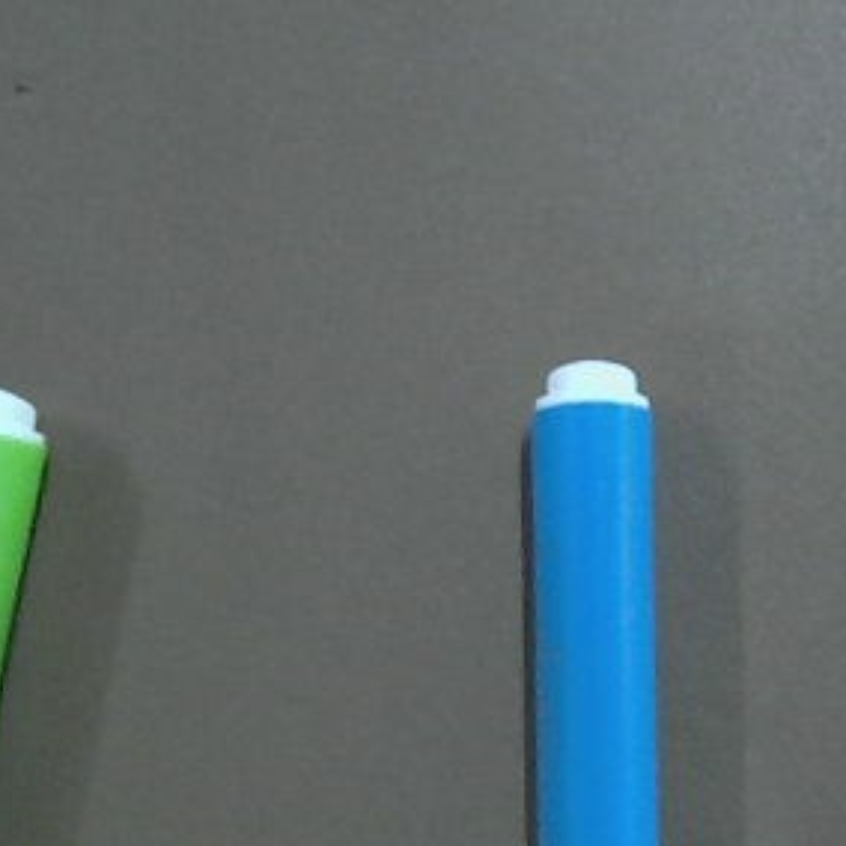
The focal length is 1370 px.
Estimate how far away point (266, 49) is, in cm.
19.7
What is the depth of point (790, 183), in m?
0.192
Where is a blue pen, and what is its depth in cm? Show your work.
Position in the image: (597, 755)
Edges: (536, 801), (655, 799)
Apparent span = sqrt((655 - 536)**2 + (801 - 799)**2) = 119 px
Physical span ~ 1.5 cm
Distance = focal length * physical span / apparent span = 1370 * 1.5 / 119 = 17.3 cm
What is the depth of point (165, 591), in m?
0.191
